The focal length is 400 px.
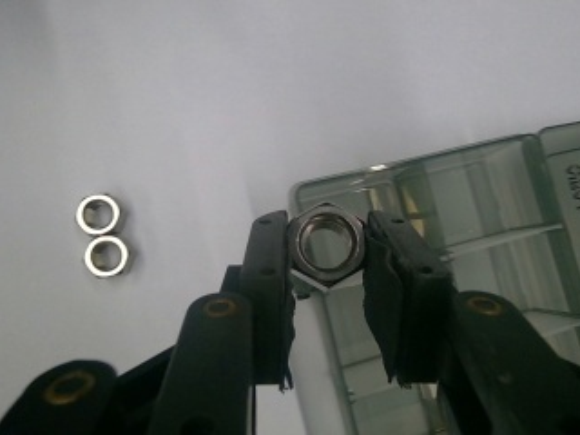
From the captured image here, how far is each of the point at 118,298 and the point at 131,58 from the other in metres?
0.131

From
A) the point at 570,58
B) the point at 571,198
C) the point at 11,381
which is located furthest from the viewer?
the point at 570,58

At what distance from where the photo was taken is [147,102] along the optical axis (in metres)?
0.218

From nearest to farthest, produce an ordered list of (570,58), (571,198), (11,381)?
(11,381) < (571,198) < (570,58)

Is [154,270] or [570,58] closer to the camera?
[154,270]

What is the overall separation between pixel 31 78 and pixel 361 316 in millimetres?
222

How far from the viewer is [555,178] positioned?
0.225 meters

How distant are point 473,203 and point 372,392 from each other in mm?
124

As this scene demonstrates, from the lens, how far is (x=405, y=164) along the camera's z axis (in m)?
0.195

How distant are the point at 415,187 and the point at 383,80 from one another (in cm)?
6.7

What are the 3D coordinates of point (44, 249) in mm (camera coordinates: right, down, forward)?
(-127, 17, 204)

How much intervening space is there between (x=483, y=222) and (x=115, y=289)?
0.692 feet

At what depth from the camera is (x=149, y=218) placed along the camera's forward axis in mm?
212

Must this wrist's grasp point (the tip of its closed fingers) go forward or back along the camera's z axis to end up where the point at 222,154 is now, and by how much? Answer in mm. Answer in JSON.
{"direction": "forward", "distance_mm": 108}

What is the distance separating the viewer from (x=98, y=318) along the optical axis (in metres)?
0.204

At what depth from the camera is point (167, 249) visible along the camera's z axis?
0.212 metres

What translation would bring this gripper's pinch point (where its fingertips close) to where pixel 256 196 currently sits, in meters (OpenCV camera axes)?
(-0.028, -0.018, 0.108)

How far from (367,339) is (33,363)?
0.174 metres

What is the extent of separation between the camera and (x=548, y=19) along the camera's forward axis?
0.832 feet

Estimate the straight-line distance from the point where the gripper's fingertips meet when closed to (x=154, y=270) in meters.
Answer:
0.129

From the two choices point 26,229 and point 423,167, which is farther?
point 423,167

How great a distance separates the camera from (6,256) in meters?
0.202

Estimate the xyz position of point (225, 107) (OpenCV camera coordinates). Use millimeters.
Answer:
(-36, -62, 223)

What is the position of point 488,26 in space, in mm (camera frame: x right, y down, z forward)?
(126, -122, 248)

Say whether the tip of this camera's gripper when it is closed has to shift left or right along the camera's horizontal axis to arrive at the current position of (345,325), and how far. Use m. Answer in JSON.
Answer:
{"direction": "right", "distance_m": 0.021}

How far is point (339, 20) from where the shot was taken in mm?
237

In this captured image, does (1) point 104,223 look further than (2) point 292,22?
No
